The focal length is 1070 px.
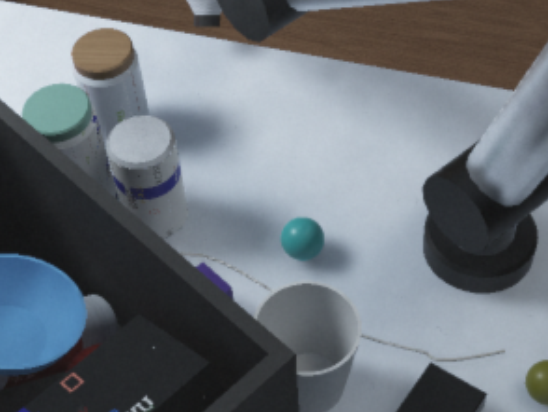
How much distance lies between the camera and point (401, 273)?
1.041 m

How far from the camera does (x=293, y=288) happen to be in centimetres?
92.0

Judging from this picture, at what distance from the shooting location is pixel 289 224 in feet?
3.391

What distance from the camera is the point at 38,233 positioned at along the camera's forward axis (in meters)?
1.040

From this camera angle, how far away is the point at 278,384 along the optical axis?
0.752m

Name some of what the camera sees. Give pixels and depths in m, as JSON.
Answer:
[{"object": "bowl", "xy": [10, 314], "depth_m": 0.881}, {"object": "cup", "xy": [314, 338], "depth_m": 0.970}]

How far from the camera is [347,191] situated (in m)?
1.104
